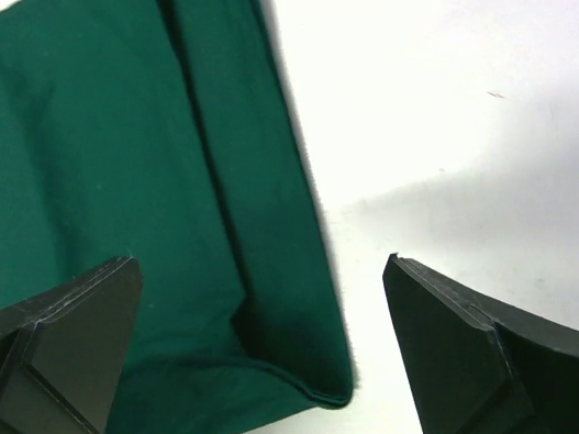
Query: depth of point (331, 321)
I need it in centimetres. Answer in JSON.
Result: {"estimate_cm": 28.2}
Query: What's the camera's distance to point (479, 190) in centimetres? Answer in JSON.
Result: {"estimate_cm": 24.3}
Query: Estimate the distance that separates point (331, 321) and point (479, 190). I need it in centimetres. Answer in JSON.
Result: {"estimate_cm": 11.9}
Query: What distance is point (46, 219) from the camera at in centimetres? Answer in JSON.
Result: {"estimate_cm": 37.0}
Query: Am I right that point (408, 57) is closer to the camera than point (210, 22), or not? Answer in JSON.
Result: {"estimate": true}
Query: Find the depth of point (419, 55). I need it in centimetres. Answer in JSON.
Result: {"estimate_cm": 24.4}
